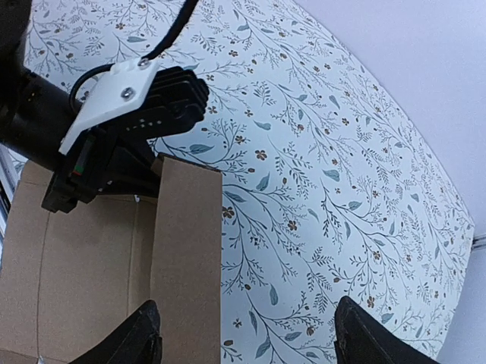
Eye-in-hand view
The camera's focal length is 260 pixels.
fingertip-to-cardboard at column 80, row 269 distance (cm)	20.8
